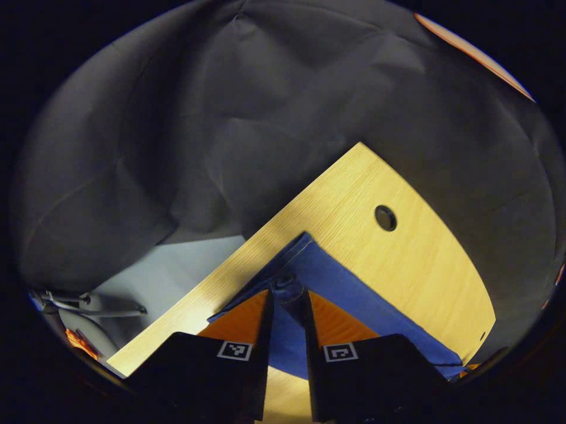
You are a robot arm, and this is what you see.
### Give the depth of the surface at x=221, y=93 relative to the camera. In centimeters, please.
34.9 cm

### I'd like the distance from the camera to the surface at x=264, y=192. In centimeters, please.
64.5 cm

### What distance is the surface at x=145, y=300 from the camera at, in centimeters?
71.3 cm

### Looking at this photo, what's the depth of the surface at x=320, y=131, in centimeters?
42.4 cm

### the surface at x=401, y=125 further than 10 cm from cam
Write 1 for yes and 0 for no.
1

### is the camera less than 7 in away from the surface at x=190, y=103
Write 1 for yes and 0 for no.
0

